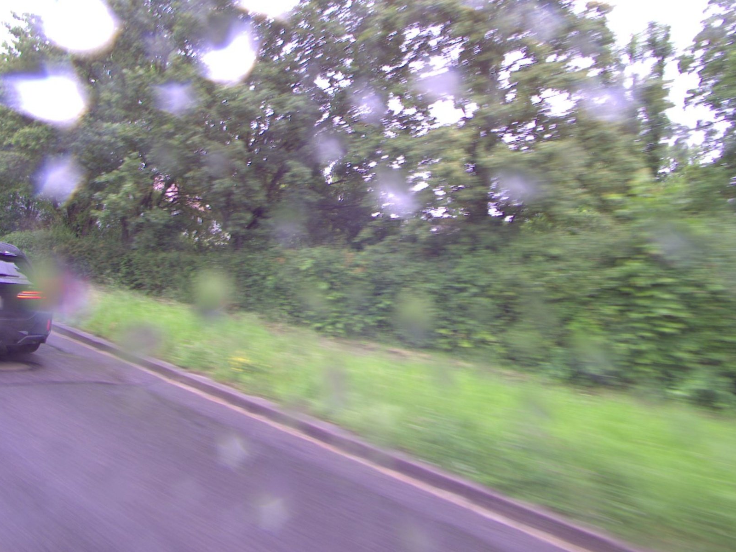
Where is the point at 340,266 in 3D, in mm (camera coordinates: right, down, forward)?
(-703, -243, 11571)

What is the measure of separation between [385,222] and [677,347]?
22.8 feet

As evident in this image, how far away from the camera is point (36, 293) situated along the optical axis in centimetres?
543

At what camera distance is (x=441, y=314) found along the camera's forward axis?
986cm

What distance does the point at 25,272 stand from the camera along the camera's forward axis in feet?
17.8

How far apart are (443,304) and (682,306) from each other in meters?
4.28

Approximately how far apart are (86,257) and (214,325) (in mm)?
13474

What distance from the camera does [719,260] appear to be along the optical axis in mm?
7268

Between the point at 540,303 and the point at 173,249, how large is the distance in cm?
1334

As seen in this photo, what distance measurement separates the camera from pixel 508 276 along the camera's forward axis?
905cm

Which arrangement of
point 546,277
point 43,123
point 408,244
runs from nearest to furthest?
point 546,277, point 408,244, point 43,123

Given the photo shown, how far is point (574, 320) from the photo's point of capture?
8.50 metres

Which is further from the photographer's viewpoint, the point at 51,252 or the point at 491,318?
the point at 51,252

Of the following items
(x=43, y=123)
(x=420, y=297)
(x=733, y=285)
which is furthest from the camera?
(x=43, y=123)

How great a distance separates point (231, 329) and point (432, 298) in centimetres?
430

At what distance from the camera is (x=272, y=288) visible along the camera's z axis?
40.9 ft

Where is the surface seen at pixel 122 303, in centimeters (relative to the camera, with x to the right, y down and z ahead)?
(-535, 57, 983)

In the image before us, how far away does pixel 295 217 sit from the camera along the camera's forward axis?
13189 millimetres

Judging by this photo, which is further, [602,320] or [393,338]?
[393,338]

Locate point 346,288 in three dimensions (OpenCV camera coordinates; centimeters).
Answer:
(-54, 29, 1121)

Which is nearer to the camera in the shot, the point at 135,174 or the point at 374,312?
the point at 374,312

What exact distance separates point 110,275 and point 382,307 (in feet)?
39.4

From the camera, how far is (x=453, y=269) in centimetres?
1030
